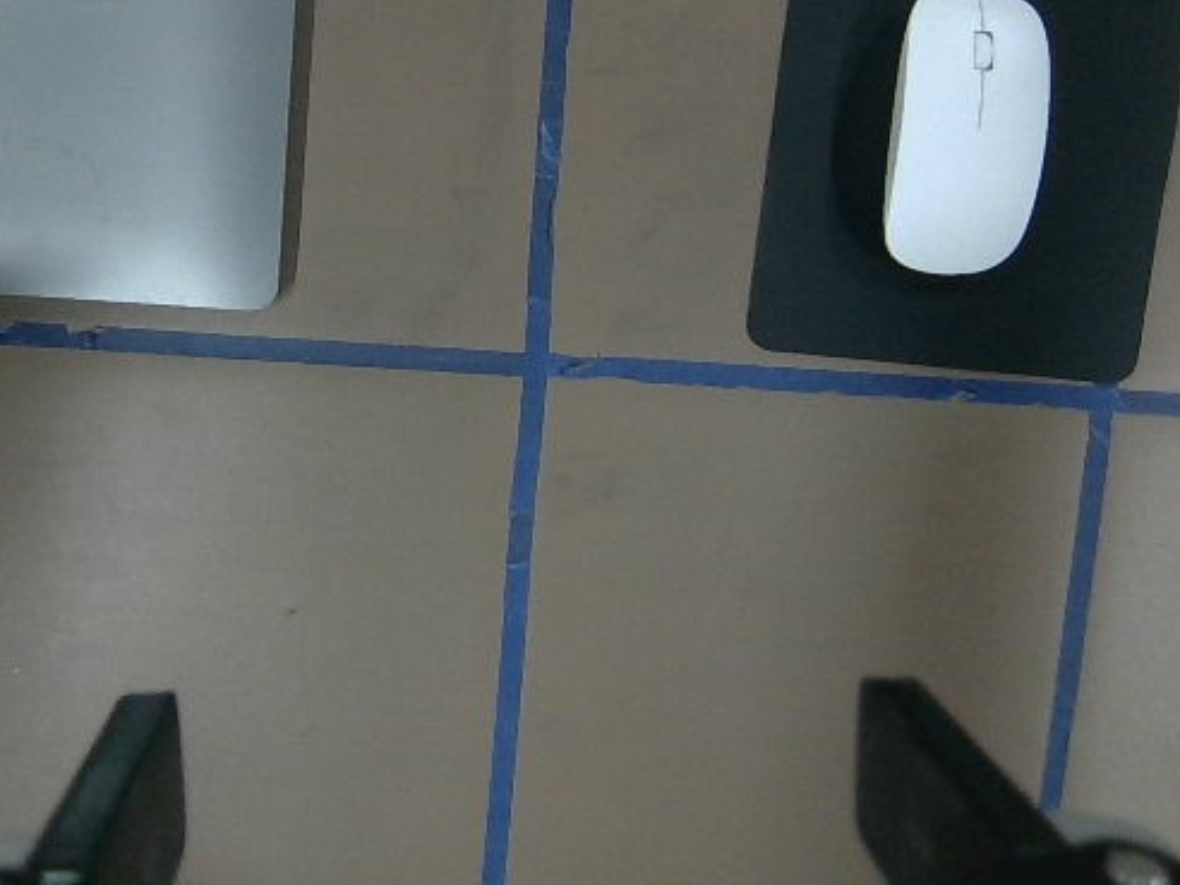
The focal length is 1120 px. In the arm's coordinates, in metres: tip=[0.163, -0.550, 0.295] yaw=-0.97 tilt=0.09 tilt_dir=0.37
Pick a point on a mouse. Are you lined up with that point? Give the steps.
Mouse: pixel (977, 68)
Spot straight below the gripper: (447, 431)
Error right in the image ≈ 0.203 m
Error up in the image ≈ 0.139 m
Image right, in the arm's axes = (cos(yaw), sin(yaw)) = (cos(-0.97), sin(-0.97)) = (0.565, -0.825)
Image up, in the arm's axes = (-sin(yaw), cos(yaw)) = (0.825, 0.565)
Move = error right × image right + error up × image up = 0.203 × (0.565, -0.825) + 0.139 × (0.825, 0.565) = (0.229, -0.089) m
New position = tip + move = (0.163, -0.550) + (0.229, -0.089) = (0.392, -0.639) m
Distance to move = √(0.229² + (-0.089)²) = 0.246 m
Lined up (within 0.02 m)? 0.246 ≥ 0.02, so no
